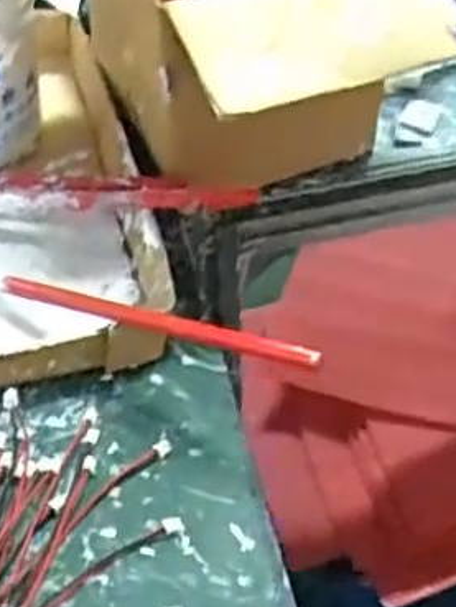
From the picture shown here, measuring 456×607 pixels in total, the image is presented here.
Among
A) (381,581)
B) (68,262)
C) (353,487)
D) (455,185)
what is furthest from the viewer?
(353,487)

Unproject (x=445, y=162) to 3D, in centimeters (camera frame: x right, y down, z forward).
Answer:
(13.6, -8.7, 62.3)

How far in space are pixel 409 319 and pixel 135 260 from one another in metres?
0.588

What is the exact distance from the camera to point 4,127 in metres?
0.617

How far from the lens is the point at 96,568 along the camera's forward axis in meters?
0.441

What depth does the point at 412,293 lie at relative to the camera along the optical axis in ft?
3.545

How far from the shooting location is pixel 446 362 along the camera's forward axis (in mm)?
1003

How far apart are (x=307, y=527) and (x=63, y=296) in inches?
24.27

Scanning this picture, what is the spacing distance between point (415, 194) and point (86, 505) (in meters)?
0.310

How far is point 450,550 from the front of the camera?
0.936m

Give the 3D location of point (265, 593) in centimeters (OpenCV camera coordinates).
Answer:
(1.9, 13.7, 43.3)

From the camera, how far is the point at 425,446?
102.3 centimetres

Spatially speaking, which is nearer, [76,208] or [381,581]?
[76,208]

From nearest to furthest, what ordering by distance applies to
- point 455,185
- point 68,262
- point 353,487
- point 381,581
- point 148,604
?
point 148,604 → point 68,262 → point 455,185 → point 381,581 → point 353,487

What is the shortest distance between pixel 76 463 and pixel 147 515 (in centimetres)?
4.7

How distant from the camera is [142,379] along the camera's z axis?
1.691 ft

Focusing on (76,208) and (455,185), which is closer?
(76,208)

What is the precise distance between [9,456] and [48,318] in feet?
0.285

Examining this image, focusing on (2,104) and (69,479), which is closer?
(69,479)

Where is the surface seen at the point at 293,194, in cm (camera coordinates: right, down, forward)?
(4.1, -6.8, 61.5)

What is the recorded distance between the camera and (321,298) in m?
1.099

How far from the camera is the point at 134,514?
1.507 feet

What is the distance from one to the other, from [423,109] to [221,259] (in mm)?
161
